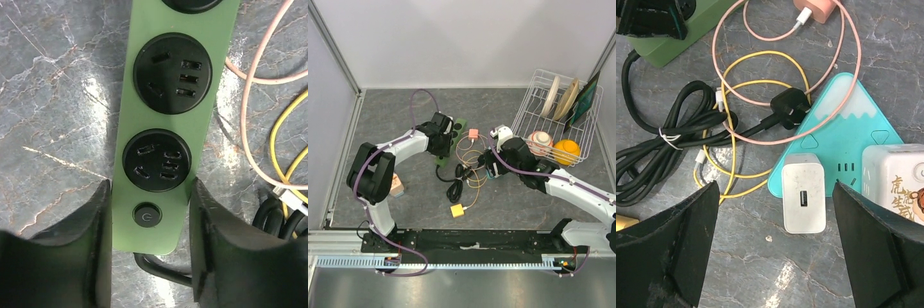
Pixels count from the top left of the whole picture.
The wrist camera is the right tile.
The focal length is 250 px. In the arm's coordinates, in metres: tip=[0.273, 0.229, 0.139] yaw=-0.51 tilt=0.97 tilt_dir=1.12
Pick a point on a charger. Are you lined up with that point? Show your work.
Charger: pixel (803, 201)
Spot straight below the gripper: (780, 187)
Error right in the image ≈ 0.017 m
Error up in the image ≈ -0.010 m
Image right, in the arm's axes = (cos(yaw), sin(yaw)) = (cos(-0.51), sin(-0.51)) = (0.873, -0.488)
Image up, in the arm's axes = (-sin(yaw), cos(yaw)) = (0.488, 0.873)
Move = error right · image right + error up · image up = 0.017 · (0.873, -0.488) + (-0.010) · (0.488, 0.873) = (0.010, -0.017) m
Target = tip + move = (0.273, 0.229) + (0.010, -0.017) = (0.283, 0.212) m
Distance to move = √(0.010² + (-0.017)²) = 0.01972 m
Lined up (within 0.02 m)? 0.01972 < 0.02, so yes
